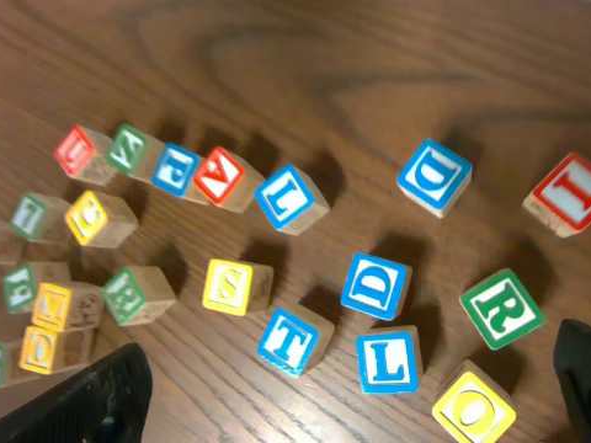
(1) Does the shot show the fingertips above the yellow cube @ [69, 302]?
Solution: no
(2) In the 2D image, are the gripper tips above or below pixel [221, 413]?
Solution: above
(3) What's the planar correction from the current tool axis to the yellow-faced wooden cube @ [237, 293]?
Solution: left: 0.062 meters and down: 0.069 meters
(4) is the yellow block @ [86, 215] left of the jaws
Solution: yes
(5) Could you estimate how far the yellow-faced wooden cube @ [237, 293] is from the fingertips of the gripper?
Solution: 0.158 meters
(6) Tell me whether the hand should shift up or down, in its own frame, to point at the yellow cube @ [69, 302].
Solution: down
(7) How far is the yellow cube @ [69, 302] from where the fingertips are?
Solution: 0.266 meters
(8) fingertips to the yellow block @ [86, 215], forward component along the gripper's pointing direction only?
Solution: 0.187 meters
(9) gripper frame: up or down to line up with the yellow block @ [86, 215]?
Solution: down
